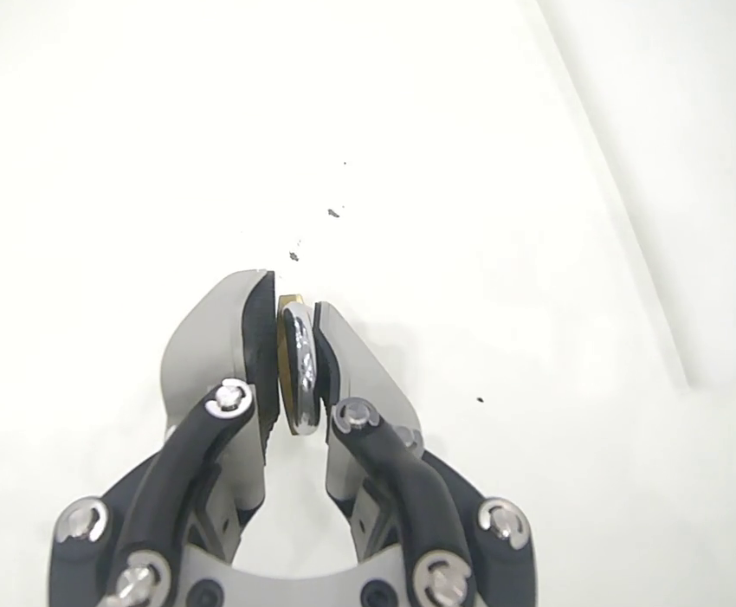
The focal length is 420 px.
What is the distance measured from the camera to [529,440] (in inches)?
6.68

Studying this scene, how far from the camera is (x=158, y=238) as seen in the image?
0.519 ft

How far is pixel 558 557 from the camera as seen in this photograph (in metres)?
0.170

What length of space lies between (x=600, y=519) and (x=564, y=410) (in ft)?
0.151

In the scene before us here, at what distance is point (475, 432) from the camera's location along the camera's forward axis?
16.8cm

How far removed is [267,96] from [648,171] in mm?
155

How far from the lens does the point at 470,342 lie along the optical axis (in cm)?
16.9

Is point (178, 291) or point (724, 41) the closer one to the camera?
point (178, 291)

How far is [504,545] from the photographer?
2.93 inches

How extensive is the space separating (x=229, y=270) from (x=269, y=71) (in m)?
0.083

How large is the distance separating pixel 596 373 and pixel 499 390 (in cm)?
3.8

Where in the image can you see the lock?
(293, 367)

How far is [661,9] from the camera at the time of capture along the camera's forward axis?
7.18 inches

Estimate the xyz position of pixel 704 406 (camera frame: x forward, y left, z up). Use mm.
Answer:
(177, -133, -41)

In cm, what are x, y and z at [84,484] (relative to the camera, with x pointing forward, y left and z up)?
(15.2, 11.7, -7.6)

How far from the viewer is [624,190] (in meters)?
0.176
